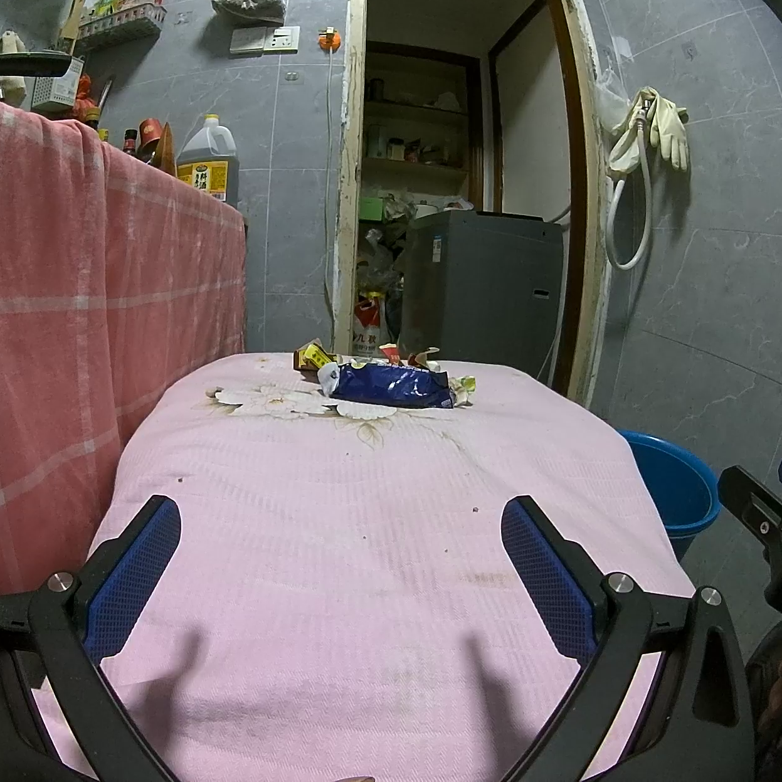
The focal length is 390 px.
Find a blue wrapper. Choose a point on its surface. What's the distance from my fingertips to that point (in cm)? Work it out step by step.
Where the fingertips would meet: at (336, 490), depth ≈ 13.1 cm
Blue wrapper: at (402, 387), depth ≈ 34.5 cm
Forward = object depth - fingertip depth = 34.5 - 13.1 = 21.4 cm
Right of the fingertips ≈ 6.0 cm
Down from the fingertips ≈ -3.7 cm
Distance = √(forward² + right² + down²) = √(21.4² + 6.0² + (-3.7)²) = 22.5 cm
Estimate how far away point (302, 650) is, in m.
0.120
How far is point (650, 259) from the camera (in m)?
0.753
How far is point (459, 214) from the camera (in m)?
1.143
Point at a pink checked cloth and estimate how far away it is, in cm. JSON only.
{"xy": [26, 282], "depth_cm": 16.9}
